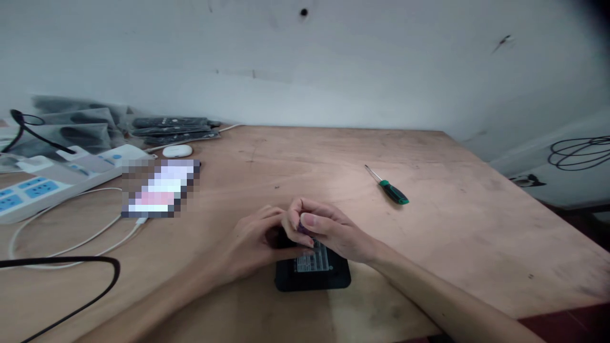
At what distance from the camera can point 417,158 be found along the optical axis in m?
0.469

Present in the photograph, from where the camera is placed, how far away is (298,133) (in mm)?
487

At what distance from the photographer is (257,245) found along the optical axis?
0.210 meters

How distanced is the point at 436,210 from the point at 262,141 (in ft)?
1.632

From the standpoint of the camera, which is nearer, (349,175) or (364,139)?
(349,175)

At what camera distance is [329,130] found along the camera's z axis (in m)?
0.527

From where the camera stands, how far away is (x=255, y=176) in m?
0.353

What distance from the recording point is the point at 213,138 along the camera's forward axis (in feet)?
1.354

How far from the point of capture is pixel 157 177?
0.312m

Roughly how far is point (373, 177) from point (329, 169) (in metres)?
0.116

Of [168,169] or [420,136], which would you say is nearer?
[168,169]

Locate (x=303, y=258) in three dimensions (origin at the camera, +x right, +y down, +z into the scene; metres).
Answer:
(-0.001, 0.176, 0.231)

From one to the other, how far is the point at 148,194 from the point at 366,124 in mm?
670

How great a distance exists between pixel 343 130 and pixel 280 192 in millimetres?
386

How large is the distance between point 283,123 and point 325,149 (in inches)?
7.23

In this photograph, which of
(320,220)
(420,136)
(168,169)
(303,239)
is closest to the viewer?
(320,220)

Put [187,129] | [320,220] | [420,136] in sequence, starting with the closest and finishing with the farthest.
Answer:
[320,220]
[187,129]
[420,136]

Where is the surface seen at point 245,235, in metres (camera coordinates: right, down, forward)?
(-0.079, 0.112, 0.202)

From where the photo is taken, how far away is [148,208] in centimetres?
30.3

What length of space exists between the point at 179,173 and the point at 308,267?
1.194 ft

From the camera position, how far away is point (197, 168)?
368mm

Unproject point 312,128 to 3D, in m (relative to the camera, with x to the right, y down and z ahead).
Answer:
(0.030, -0.200, 0.516)

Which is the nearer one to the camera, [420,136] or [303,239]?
[303,239]
